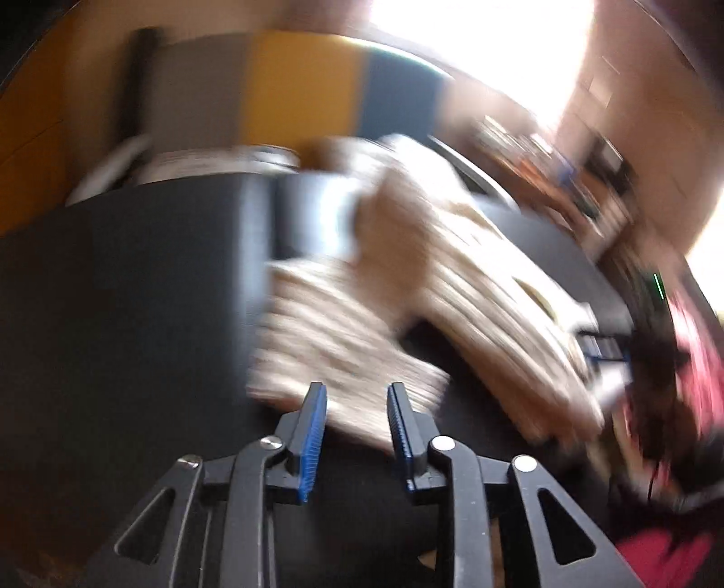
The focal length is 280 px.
Depth of the spot at pixel (509, 100) from the viewer? -> around 111.8 centimetres
Which is further into the scene, the spot at pixel (519, 110) or the spot at pixel (356, 446)? -> the spot at pixel (519, 110)
Which object, the spot at pixel (293, 283) or the spot at pixel (340, 162), has more distance to the camera? -> the spot at pixel (340, 162)
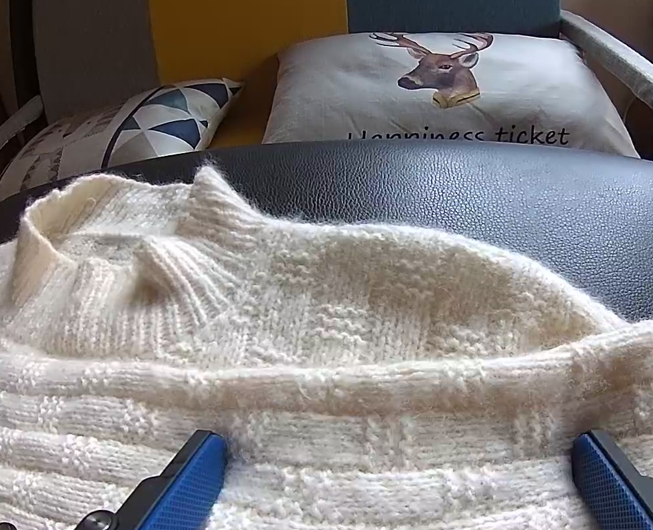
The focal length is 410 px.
Depth of the spot at pixel (468, 28) from the viewer? -> around 58.5 centimetres
Which is further into the scene, the spot at pixel (296, 381) or the spot at pixel (260, 90)? -> the spot at pixel (260, 90)
Which object, the spot at pixel (351, 158) or the spot at pixel (129, 6), has more distance to the camera? -> the spot at pixel (129, 6)
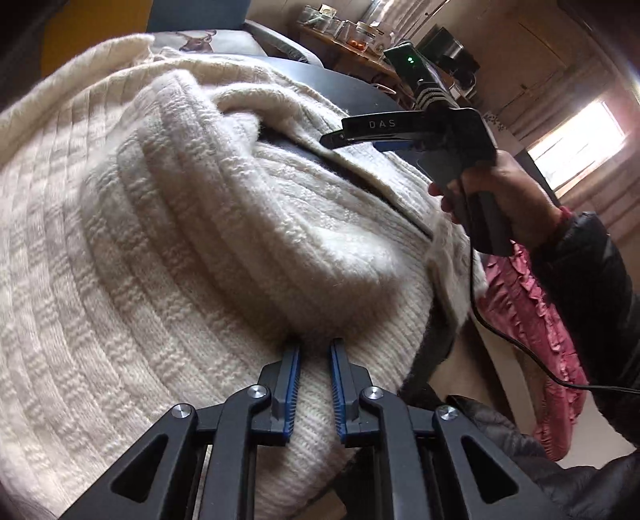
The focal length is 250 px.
Depth of the spot at pixel (222, 424) from the viewer? -> around 6.1 centimetres
Which is further into the scene, the spot at pixel (249, 398) or the spot at pixel (209, 278)? -> the spot at pixel (209, 278)
Which object, the spot at pixel (256, 335) or the spot at pixel (273, 466), has more distance to the camera? -> the spot at pixel (256, 335)
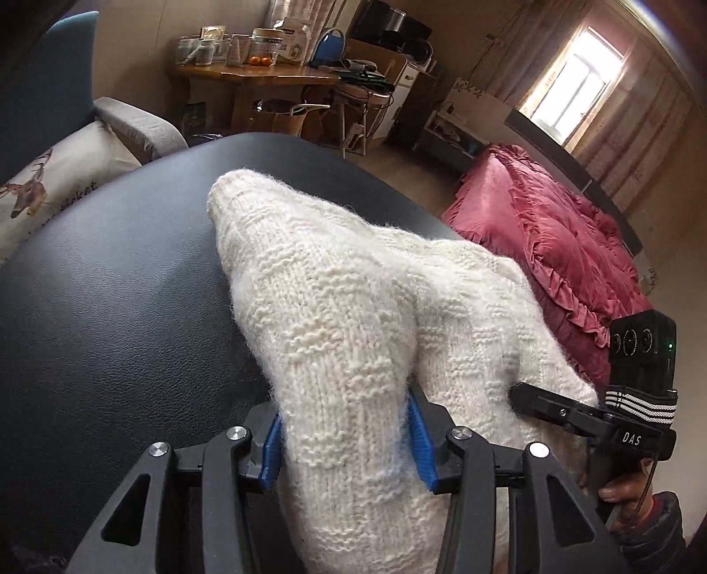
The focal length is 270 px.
Depth of the spot at pixel (390, 151) from the viewer? -> around 188.5 centimetres
Which is further into the scene, the spot at pixel (206, 429) or the spot at pixel (298, 314)? -> the spot at pixel (206, 429)
Which object, the spot at pixel (474, 409) or the spot at pixel (381, 130), has more distance to the camera? -> the spot at pixel (381, 130)
